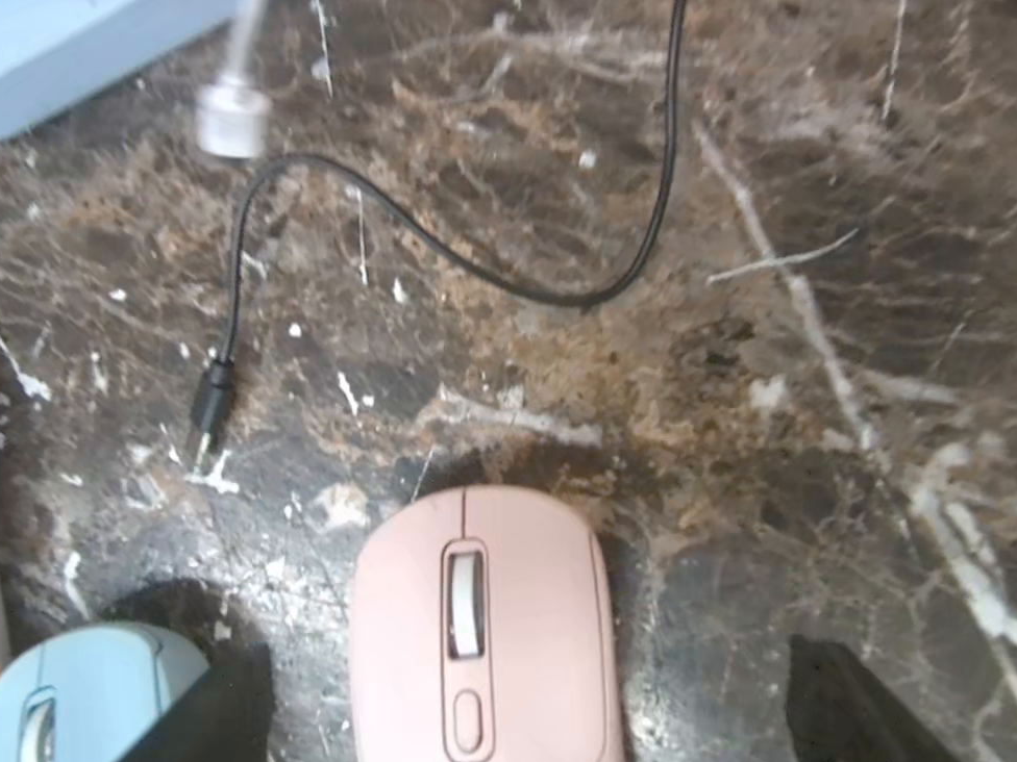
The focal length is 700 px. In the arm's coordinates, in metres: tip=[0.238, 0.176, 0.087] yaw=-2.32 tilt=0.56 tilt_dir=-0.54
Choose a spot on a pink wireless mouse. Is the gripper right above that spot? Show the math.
Pink wireless mouse: pixel (484, 679)
Going straight down, the gripper lands at: (569, 566)
Gap right in the picture ≈ -0.016 m
Gap up in the picture ≈ -0.019 m
Picture right, in the arm's axes = (cos(yaw), sin(yaw)) = (cos(-2.32), sin(-2.32)) = (-0.681, -0.732)
Picture up, in the arm's axes = (-sin(yaw), cos(yaw)) = (0.732, -0.681)
Move = gap right · picture right + gap up · picture up = -0.016 · (-0.681, -0.732) + (-0.019) · (0.732, -0.681) = (-0.003, 0.025) m
Target = tip + move = (0.238, 0.176) + (-0.003, 0.025) = (0.235, 0.201) m
Distance to move = √((-0.003)² + 0.025²) = 0.025 m
Lined up (within 0.02 m)? 0.025 ≥ 0.02, so no
